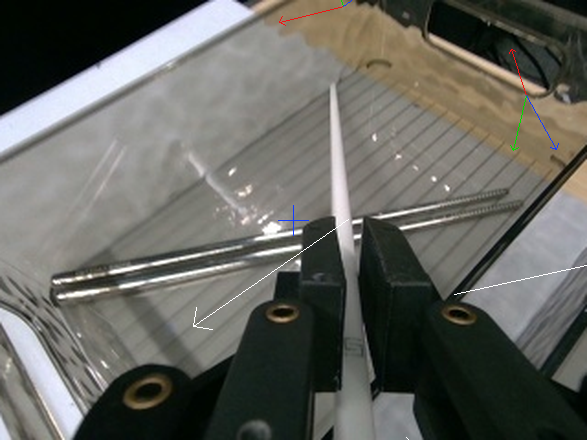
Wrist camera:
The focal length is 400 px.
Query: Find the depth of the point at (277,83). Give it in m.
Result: 0.234 metres
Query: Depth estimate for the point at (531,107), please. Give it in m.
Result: 0.216 metres
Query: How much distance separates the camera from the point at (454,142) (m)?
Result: 0.234 metres
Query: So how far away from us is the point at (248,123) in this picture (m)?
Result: 0.238 metres
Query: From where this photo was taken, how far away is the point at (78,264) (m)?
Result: 0.210 metres
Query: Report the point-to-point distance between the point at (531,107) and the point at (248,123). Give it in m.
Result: 0.160 metres
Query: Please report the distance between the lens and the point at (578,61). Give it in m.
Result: 0.183 metres
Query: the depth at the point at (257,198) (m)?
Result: 0.226 metres
